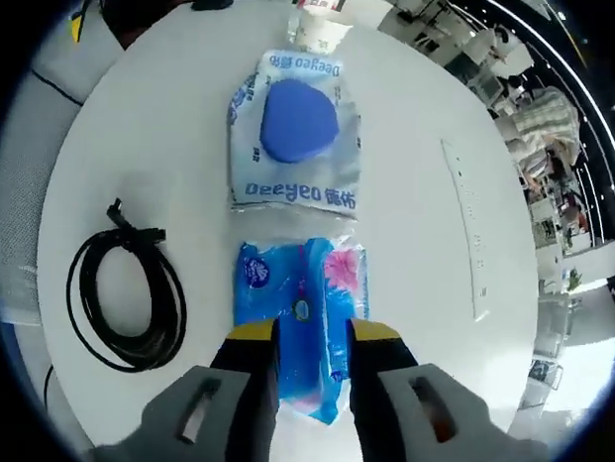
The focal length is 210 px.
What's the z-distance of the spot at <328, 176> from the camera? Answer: 17.1 cm
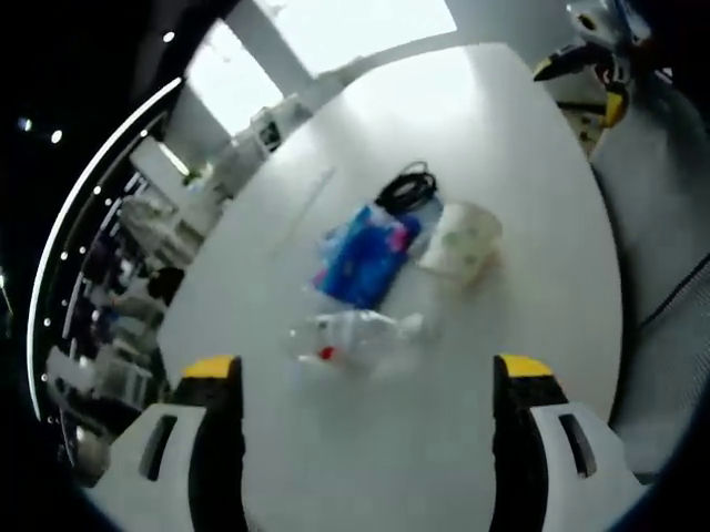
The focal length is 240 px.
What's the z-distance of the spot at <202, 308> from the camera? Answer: 52.0 cm
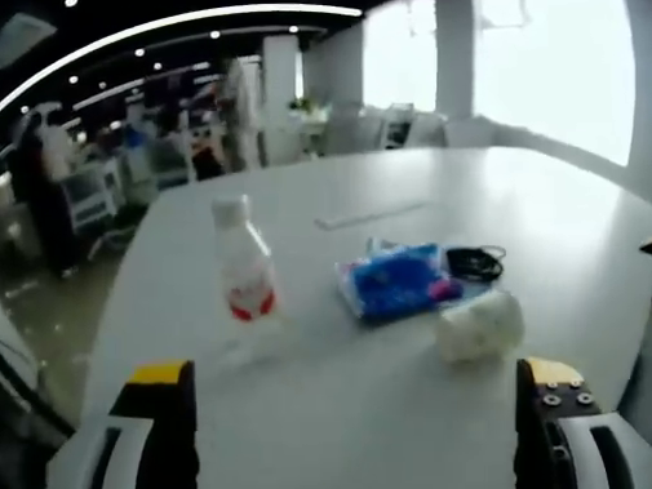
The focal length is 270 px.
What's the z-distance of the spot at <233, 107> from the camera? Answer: 218.0 cm
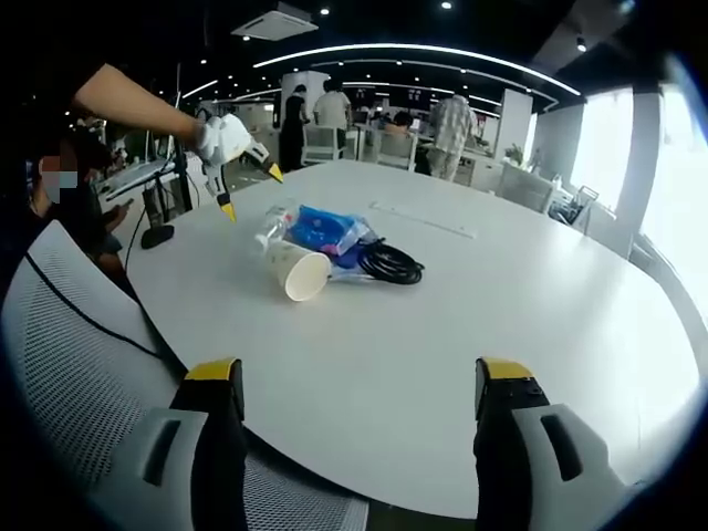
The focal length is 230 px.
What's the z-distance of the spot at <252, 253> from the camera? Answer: 40.9 cm
